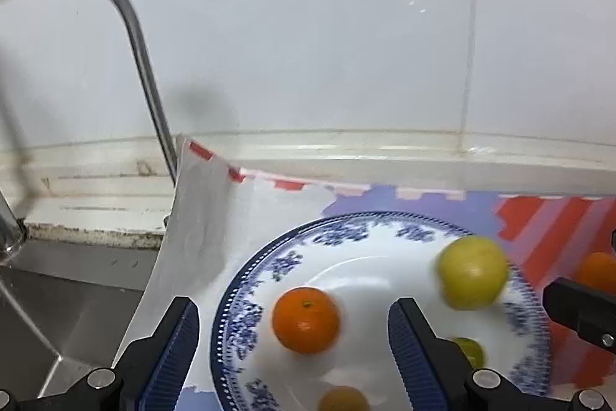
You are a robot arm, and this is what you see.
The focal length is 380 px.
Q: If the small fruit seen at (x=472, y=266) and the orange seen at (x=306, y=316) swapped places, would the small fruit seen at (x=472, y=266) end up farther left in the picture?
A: yes
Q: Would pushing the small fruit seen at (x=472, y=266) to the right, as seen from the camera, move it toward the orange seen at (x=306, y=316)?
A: no
